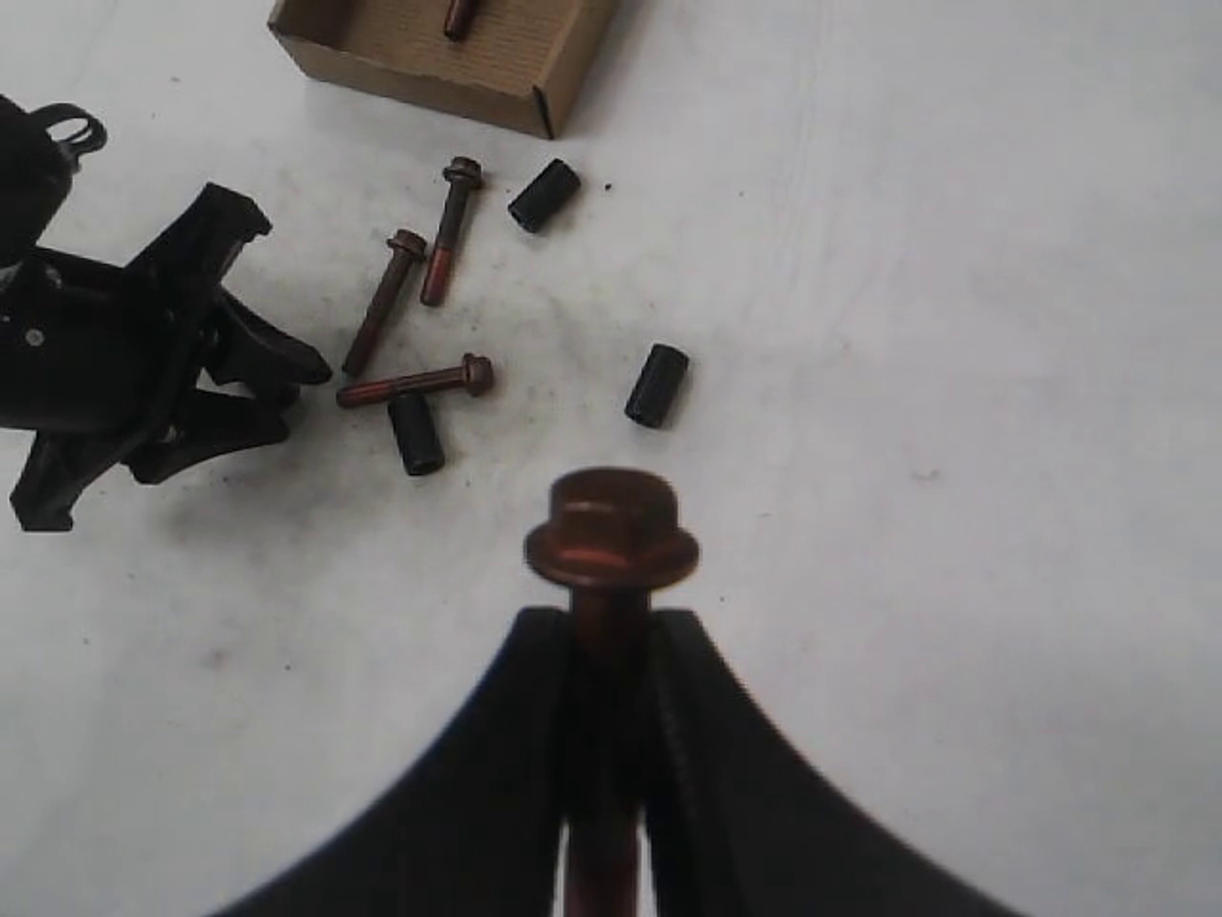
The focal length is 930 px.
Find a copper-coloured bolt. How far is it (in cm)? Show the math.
Position in the image: (472, 377)
Edge pixels: (349, 386), (493, 373)
Apparent size = √((493 − 349)² + (386 − 373)²) = 145 px
Actual size ≈ 7.0 cm
Distance = focal length × actual size ÷ apparent size = 930 × 7.0 ÷ 145 = 44.9 cm
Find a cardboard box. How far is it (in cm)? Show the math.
Position in the image: (516, 75)
Edge pixels: (302, 68), (587, 68)
Apparent size = 587 − 302 = 285 px
Actual size ≈ 15.2 cm
Distance = focal length × actual size ÷ apparent size = 930 × 15.2 ÷ 285 = 49.6 cm
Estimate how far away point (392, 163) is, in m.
0.476
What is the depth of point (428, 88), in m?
0.458
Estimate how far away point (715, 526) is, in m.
0.394
